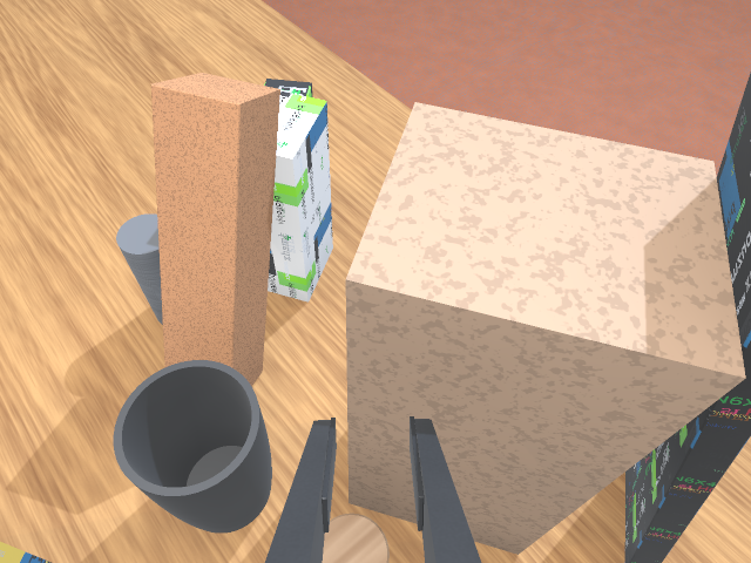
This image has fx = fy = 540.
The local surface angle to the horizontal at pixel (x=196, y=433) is 85°.
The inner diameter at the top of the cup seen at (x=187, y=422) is 5 centimeters.
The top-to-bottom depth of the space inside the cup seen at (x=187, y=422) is 9 centimeters.
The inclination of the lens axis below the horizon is 53°.
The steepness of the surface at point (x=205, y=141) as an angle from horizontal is 65°.
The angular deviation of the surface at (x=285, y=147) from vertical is 90°.
